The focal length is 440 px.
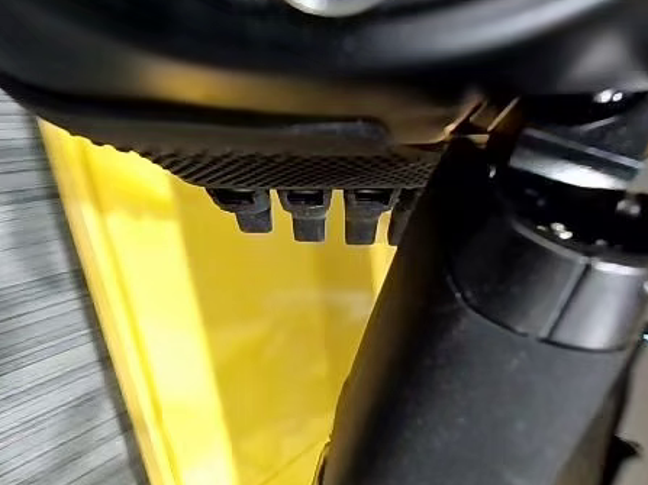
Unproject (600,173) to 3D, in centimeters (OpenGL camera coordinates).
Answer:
(4.0, 1.0, -6.2)

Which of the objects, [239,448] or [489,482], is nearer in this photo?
[489,482]

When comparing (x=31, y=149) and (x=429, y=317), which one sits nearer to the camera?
(x=429, y=317)

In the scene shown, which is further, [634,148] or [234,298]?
[234,298]

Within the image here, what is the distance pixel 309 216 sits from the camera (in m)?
0.176

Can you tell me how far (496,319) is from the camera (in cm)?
6.0

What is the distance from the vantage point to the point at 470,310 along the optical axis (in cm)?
6.1

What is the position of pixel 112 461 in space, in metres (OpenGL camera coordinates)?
(-0.312, -0.324, -0.642)

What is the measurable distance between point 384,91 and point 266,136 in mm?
21

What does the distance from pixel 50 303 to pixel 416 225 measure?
0.634 meters

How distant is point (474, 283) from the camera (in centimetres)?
6.1

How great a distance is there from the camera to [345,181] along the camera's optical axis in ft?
0.300

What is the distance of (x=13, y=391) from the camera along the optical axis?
0.558m

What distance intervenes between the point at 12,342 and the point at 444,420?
2.106 ft

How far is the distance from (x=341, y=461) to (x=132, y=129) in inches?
2.56

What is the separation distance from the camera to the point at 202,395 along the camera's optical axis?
0.533m

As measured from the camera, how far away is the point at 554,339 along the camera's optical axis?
0.196ft

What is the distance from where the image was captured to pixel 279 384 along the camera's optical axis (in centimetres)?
61.7

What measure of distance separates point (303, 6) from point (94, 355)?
2.226ft

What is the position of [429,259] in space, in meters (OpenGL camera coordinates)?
(0.016, -0.003, -0.066)
